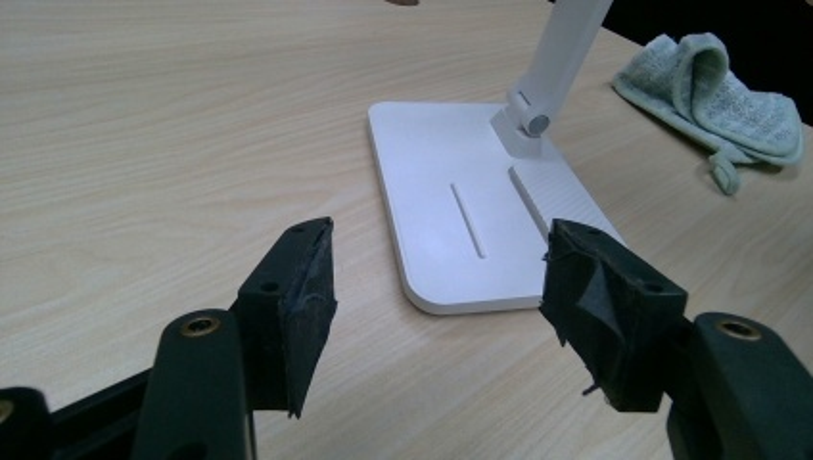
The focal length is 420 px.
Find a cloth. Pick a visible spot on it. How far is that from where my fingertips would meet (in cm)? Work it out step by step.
Where the fingertips would meet: pixel (441, 257), depth: about 11.4 cm
Cloth: pixel (675, 81), depth: about 36.0 cm
Ahead = object depth - fingertip depth = 36.0 - 11.4 = 24.6 cm
Right of the fingertips: about 22.6 cm
Down from the fingertips: about -13.7 cm
Distance = sqrt(ahead^2 + right^2 + down^2) = sqrt(24.6^2 + 22.6^2 + (-13.7)^2) = 36.1 cm
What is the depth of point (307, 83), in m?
0.32
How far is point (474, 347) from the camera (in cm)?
18.2
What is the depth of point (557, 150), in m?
0.28
